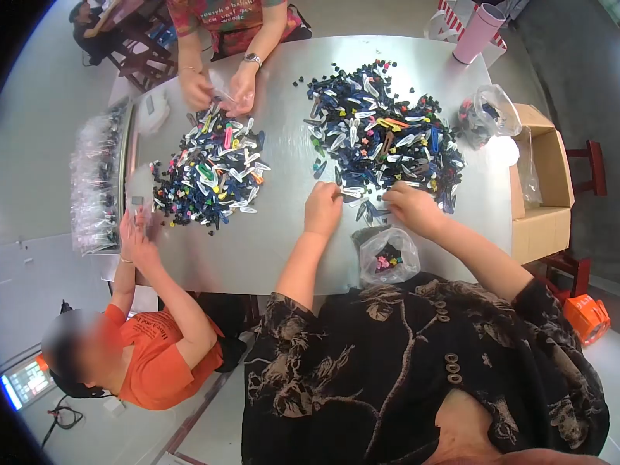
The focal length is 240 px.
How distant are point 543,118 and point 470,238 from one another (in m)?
0.761

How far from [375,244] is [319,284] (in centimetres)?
26.1

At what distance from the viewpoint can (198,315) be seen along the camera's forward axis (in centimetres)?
53.3

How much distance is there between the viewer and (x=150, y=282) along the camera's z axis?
0.510 metres

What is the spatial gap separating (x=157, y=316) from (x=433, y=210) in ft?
2.836

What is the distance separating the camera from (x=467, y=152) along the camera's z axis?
1.552 ft

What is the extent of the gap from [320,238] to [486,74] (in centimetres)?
69.0

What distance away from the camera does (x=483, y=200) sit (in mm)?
472

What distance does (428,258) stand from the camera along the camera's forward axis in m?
0.582

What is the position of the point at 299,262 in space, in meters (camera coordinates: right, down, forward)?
(-0.020, 0.055, 0.441)

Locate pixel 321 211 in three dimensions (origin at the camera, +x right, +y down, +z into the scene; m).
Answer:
(0.021, -0.041, 0.457)

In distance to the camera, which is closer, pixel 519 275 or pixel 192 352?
pixel 519 275

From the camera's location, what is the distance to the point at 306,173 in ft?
1.777

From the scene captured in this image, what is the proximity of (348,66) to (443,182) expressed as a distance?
38.7cm

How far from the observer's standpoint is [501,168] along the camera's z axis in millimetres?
459

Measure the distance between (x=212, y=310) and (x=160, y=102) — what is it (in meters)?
0.926

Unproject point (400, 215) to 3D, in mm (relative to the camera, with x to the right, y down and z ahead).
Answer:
(169, -32, 423)

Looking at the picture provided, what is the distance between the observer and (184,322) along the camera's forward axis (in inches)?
20.42

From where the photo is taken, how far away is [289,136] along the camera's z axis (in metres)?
0.544
